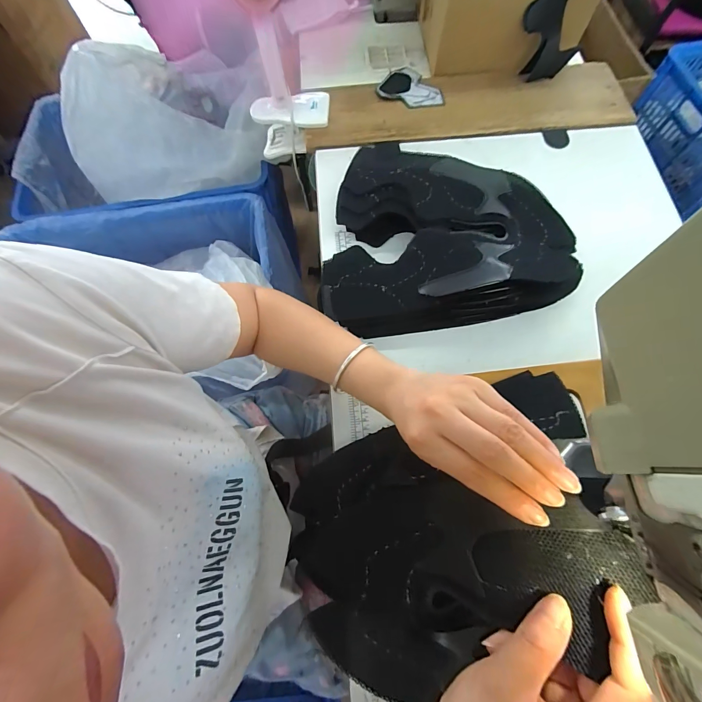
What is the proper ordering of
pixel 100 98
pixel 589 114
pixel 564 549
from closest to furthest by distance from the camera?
1. pixel 564 549
2. pixel 589 114
3. pixel 100 98

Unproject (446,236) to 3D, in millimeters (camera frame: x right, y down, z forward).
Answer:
(122, -146, 437)

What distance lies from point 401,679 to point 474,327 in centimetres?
37.4

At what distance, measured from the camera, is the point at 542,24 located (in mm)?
569

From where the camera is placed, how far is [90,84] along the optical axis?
0.754 metres

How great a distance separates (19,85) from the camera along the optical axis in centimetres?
143.7

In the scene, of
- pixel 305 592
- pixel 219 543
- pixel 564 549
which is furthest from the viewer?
pixel 305 592

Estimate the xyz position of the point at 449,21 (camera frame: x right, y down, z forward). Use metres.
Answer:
(0.165, -0.553, 0.576)

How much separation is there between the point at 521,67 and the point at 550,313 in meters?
0.490

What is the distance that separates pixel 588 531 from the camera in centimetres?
20.9

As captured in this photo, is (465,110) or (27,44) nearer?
(465,110)

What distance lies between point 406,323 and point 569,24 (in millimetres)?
590

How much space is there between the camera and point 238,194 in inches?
32.50

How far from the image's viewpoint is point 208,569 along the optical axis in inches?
10.75

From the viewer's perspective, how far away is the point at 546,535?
21.6 cm

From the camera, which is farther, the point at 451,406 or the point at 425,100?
the point at 425,100

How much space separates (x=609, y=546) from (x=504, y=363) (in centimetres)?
27.1

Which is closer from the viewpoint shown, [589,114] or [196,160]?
[589,114]

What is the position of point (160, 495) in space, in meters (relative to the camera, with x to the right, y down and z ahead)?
(-0.134, 0.101, 0.240)

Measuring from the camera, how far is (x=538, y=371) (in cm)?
41.5

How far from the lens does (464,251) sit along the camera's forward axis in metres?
0.421

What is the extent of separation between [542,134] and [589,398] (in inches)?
18.08

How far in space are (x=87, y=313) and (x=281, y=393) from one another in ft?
1.468
